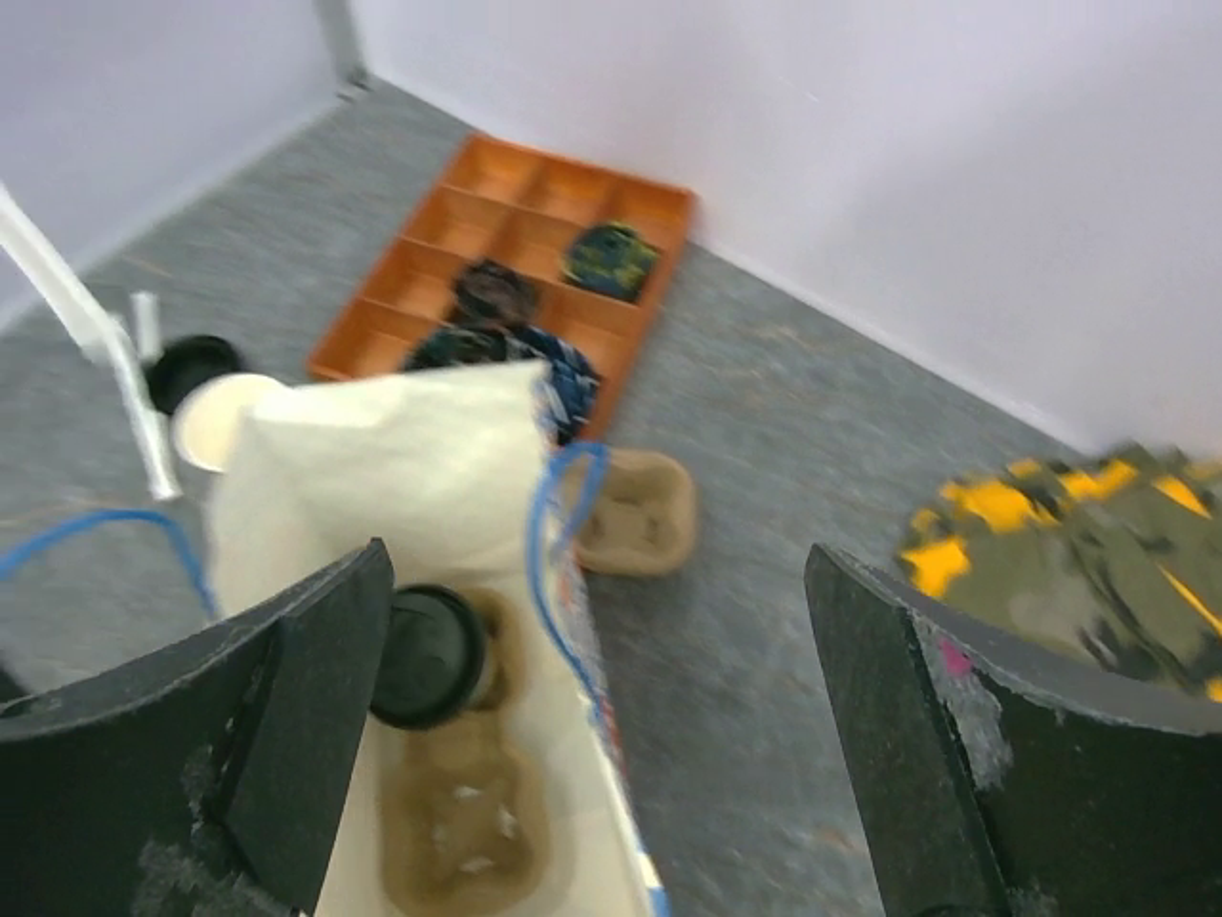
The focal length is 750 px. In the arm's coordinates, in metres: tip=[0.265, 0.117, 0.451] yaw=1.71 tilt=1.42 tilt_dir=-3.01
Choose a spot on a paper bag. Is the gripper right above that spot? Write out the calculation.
Paper bag: pixel (426, 463)
Going straight down, the gripper lands at: (587, 742)
Error right in the picture ~ -0.094 m
Error up in the picture ~ 0.168 m
Picture right, in the arm's axes = (cos(yaw), sin(yaw)) = (cos(1.71), sin(1.71)) = (-0.139, 0.990)
Picture up, in the arm's axes = (-sin(yaw), cos(yaw)) = (-0.990, -0.139)
Move = error right * picture right + error up * picture up = -0.094 * (-0.139, 0.990) + 0.168 * (-0.990, -0.139) = (-0.153, -0.116) m
Target = tip + move = (0.265, 0.117) + (-0.153, -0.116) = (0.112, 0.001) m
Distance to move = sqrt((-0.153)**2 + (-0.116)**2) = 0.192 m
Lined up (within 0.02 m)? 0.192 >= 0.02, so no
